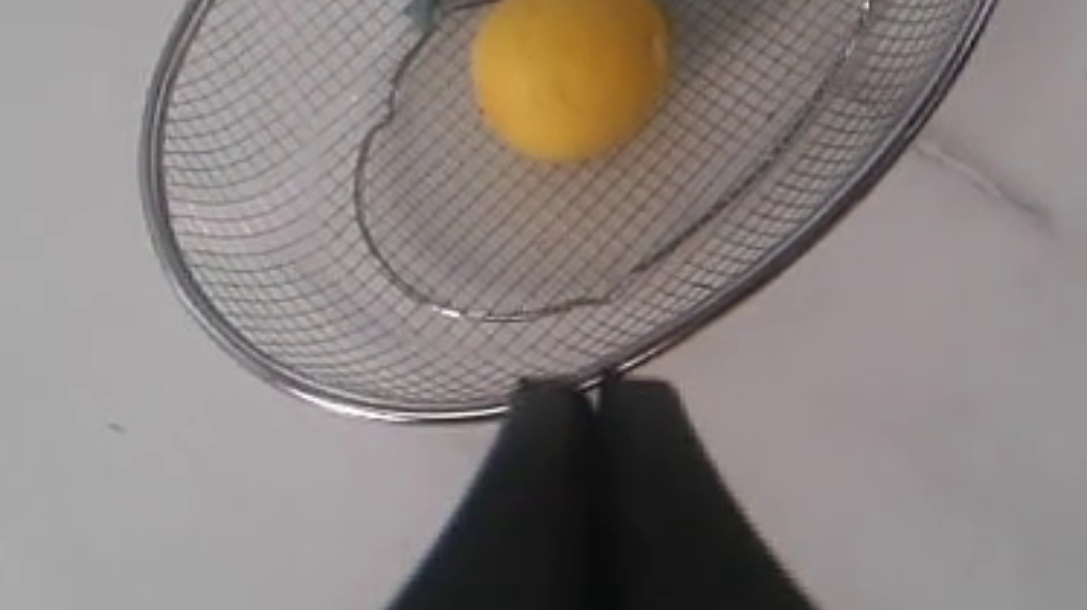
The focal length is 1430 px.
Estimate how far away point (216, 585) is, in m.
0.425
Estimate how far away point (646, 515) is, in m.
0.092
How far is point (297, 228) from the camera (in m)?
0.453
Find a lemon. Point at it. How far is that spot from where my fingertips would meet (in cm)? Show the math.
Where the fingertips would meet: pixel (593, 483), depth ≈ 12.0 cm
Lemon: pixel (568, 62), depth ≈ 42.2 cm
Ahead = object depth − fingertip depth = 42.2 − 12.0 = 30.2 cm
Right of the fingertips ≈ -0.3 cm
Down from the fingertips ≈ -4.4 cm
Total distance = √(ahead² + right² + down²) = √(30.2² + (-0.3)² + (-4.4)²) = 30.5 cm
